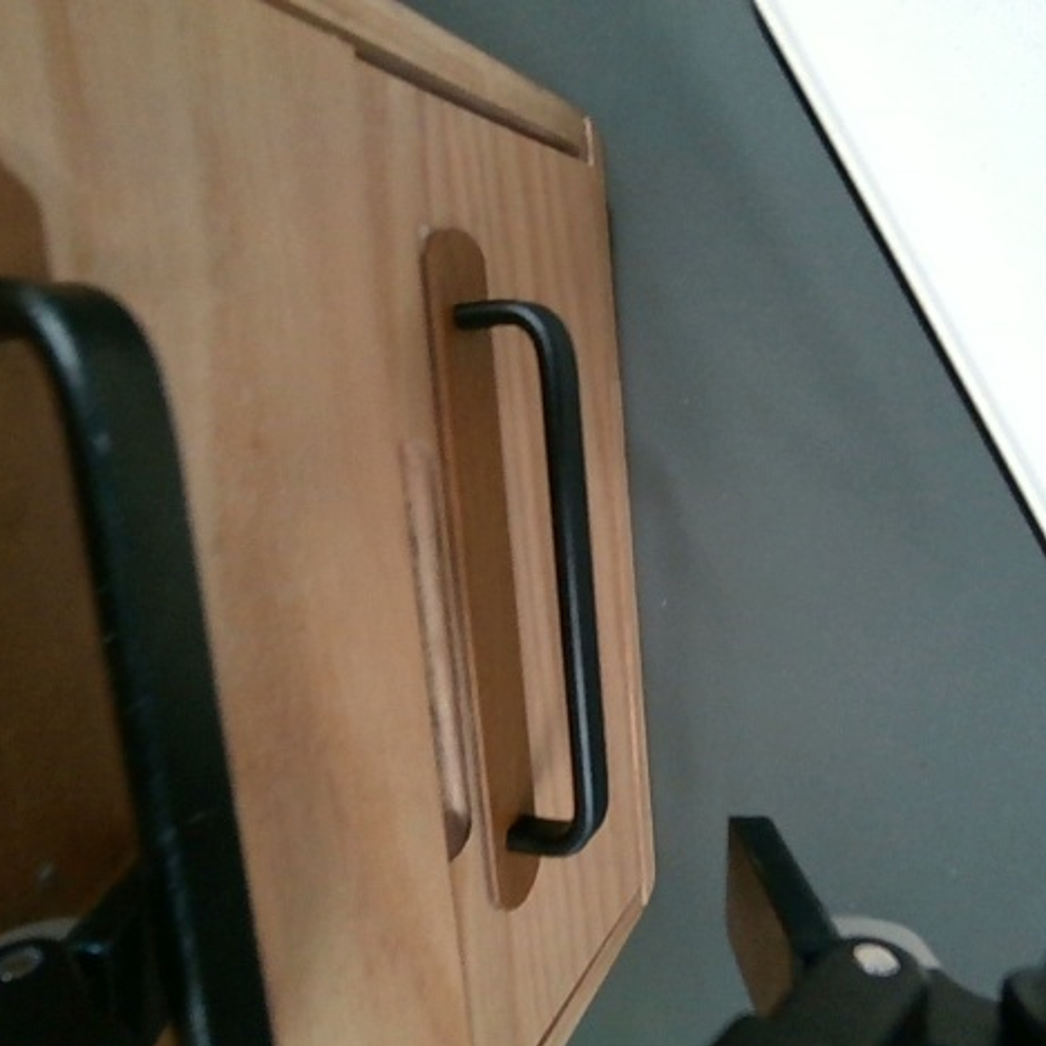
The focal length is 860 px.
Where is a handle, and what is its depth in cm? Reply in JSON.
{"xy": [92, 347], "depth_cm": 10.6}
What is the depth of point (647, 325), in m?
0.359
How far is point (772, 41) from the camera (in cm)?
31.0
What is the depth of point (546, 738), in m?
0.296
